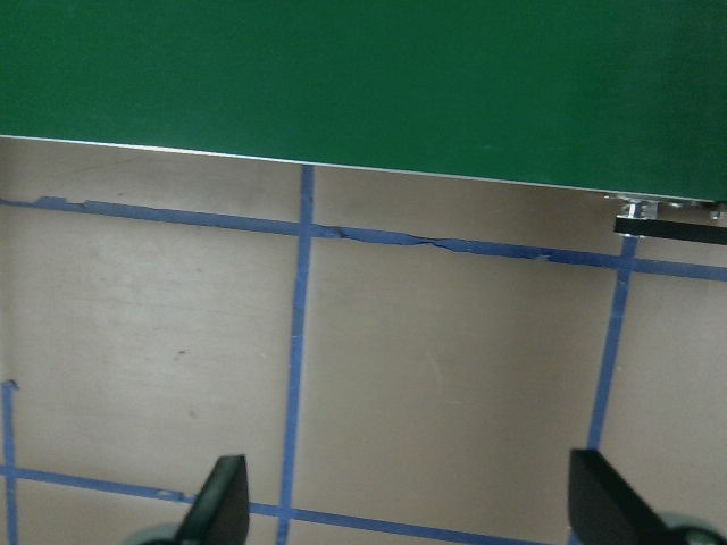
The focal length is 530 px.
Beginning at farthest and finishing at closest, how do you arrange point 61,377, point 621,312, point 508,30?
point 61,377
point 621,312
point 508,30

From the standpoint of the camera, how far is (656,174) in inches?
12.11

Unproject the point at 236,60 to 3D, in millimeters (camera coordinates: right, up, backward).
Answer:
(-79, 127, -315)

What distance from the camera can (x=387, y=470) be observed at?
43.1 cm

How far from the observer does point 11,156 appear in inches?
16.10

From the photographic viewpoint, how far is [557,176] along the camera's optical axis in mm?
311

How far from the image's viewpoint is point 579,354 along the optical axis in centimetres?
40.1

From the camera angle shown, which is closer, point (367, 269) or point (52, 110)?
point (52, 110)

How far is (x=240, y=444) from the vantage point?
17.20 inches

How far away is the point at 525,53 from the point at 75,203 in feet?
1.136

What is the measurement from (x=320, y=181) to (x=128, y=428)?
0.870 feet

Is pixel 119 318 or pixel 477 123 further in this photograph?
pixel 119 318

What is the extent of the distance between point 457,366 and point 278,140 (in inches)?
8.57

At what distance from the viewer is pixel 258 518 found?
44.8cm

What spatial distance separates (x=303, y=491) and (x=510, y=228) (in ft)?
0.895

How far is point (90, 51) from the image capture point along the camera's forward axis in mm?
321

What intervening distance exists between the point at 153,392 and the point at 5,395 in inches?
5.25

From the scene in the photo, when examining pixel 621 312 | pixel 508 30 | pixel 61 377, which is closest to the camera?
pixel 508 30

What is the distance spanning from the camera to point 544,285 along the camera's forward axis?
15.52 inches

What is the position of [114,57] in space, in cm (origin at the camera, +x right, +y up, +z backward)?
(-15.5, 13.1, -32.0)

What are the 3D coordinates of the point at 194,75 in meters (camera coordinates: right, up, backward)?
(-0.105, 0.119, -0.318)

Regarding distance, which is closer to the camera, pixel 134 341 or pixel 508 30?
pixel 508 30

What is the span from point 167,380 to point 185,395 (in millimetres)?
19
